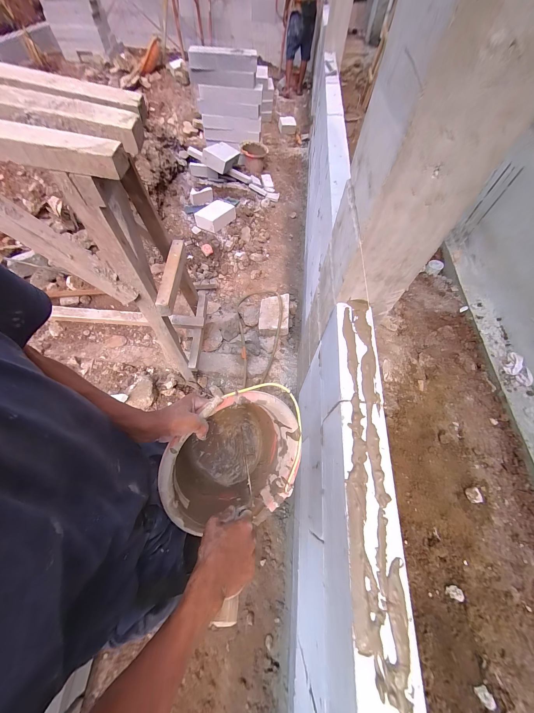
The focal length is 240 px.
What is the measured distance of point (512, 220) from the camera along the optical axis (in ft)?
5.037

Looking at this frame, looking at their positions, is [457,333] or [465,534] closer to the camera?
[465,534]

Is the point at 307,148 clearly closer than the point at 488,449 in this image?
No

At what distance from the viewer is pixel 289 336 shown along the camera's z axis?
5.163 feet

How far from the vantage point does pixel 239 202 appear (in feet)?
6.361

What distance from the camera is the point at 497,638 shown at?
898mm

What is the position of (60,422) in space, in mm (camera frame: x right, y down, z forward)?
(-194, 62, 222)

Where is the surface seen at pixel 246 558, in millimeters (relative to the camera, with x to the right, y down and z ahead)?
(-30, 293, 344)

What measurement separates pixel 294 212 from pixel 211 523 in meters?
2.234

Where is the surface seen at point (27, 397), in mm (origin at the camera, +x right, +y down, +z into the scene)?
(-195, 33, 192)

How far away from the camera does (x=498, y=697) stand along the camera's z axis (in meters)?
0.834

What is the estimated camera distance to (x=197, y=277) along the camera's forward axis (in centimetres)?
165.6

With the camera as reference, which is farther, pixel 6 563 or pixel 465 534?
pixel 465 534

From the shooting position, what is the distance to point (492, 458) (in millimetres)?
1205

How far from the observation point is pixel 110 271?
27.78 inches

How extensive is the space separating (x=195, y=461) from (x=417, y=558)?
44.51 inches

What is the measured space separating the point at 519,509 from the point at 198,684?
1.516 m

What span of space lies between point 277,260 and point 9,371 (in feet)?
6.133

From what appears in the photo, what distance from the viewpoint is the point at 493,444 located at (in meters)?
1.230

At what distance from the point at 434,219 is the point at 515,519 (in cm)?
145.9

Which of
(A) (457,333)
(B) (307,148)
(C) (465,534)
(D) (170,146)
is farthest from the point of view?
(B) (307,148)

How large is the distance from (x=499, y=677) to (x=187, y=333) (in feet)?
6.464

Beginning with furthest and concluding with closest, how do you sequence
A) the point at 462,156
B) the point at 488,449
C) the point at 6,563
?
the point at 488,449 > the point at 462,156 > the point at 6,563
